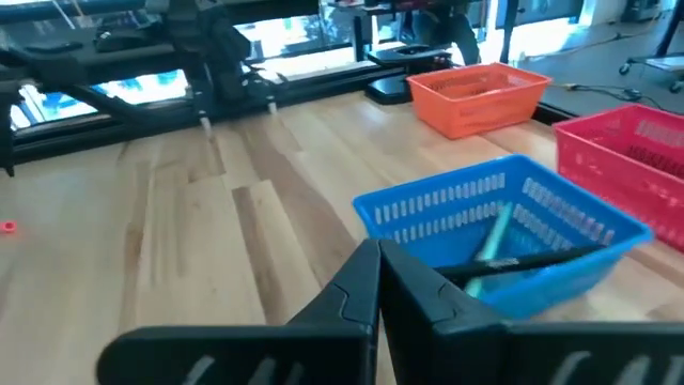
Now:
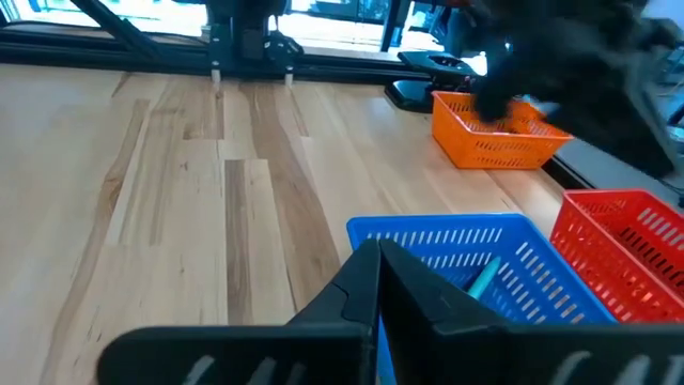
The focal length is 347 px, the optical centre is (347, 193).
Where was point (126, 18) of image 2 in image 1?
[116, 95]
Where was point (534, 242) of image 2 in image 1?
[538, 175]
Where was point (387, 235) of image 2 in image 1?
[394, 205]
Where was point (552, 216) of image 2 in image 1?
[552, 154]
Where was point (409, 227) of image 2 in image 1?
[413, 192]
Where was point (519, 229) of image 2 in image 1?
[520, 167]
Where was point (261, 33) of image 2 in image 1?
[236, 76]
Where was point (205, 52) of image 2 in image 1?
[190, 106]
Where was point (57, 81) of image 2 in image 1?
[66, 166]
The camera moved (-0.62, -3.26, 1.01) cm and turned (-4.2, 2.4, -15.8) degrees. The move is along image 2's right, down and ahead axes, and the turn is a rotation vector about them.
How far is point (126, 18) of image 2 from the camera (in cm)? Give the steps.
Same point in image 1: (116, 95)
Lens distortion: small
With the camera's turn undone = (116, 95) rotated by (4.2, -2.4, 15.8) degrees = (129, -2)
Parallax in y = -2 − 18 = -20 px
Pixels from centre = -2 − 193 = -195 px
Depth = (focal length × move down − pixels from centre × move ahead) / parallax = (347 × (-3.26) − (-195) × 1.01) / (-20) = (-1131.22 − (-196.95)) / (-20) = -934.27 / (-20) = 46.7 cm
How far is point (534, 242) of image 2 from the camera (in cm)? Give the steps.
Same point in image 1: (538, 175)
Lens distortion: small
With the camera's turn undone = (538, 175) rotated by (4.2, -2.4, 15.8) degrees = (521, 200)
Parallax in y = 200 − 242 = -42 px
Pixels from centre = 200 − 193 = 7 px
Depth = (focal length × move down − pixels from centre × move ahead) / parallax = (347 × (-3.26) − 7 × 1.01) / (-42) = (-1131.22 − 7.07) / (-42) = -1138.29 / (-42) = 27.1 cm
